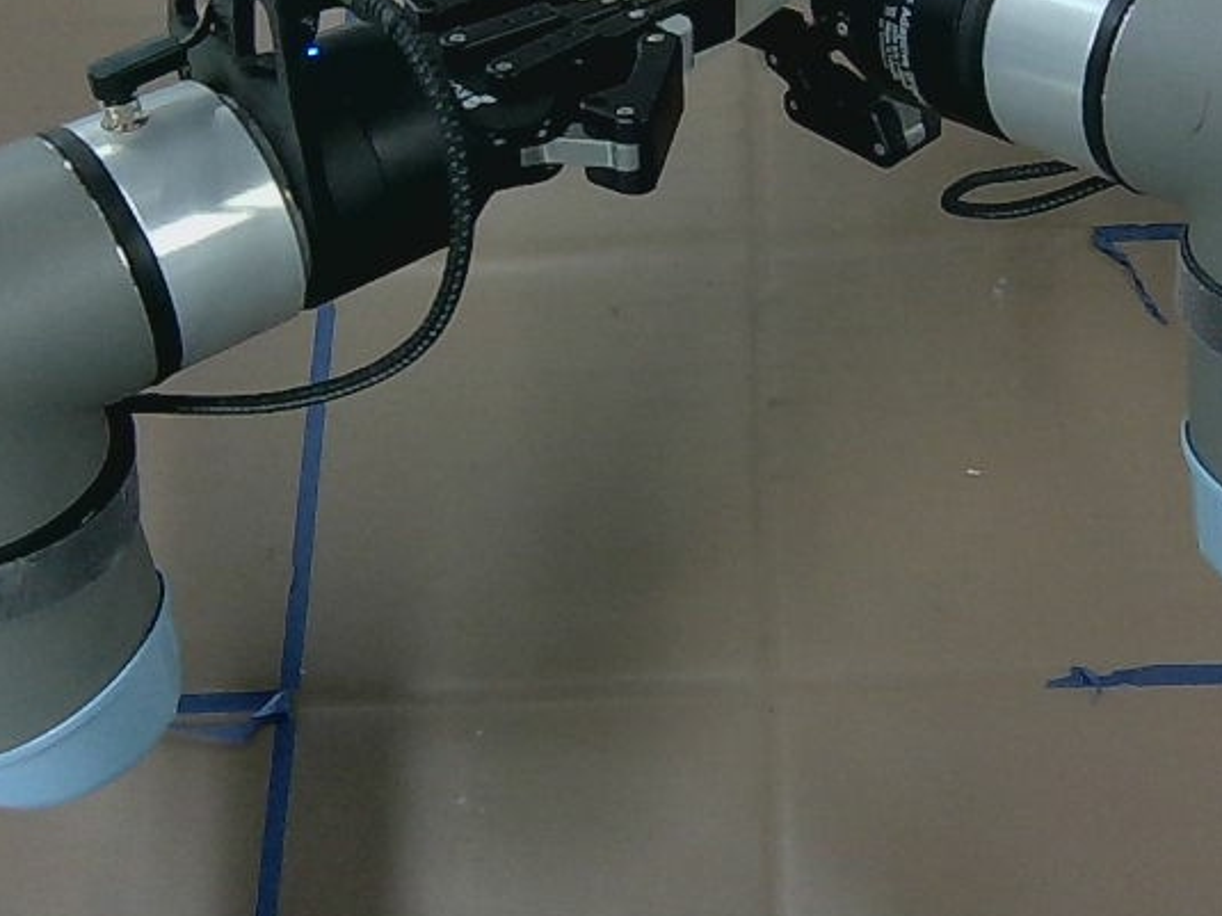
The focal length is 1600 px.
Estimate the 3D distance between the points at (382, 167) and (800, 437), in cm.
42.4
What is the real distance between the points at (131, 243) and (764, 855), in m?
0.475
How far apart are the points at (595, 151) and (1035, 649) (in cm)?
42.3
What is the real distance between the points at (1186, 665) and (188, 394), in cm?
54.0
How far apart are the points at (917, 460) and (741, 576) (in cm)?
11.0
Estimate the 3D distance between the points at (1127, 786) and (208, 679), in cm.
45.5
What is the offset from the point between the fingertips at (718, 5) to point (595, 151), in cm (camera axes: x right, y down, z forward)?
-3.7, 5.8, -8.3
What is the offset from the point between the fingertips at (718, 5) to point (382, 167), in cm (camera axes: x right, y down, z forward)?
-9.5, 6.5, -11.3
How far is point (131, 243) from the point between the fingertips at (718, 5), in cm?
23.3
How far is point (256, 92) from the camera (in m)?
0.437
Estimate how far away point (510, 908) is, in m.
0.749
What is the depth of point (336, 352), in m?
0.871
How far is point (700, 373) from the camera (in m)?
0.857
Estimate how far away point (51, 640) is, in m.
0.444
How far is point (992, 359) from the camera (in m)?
0.850
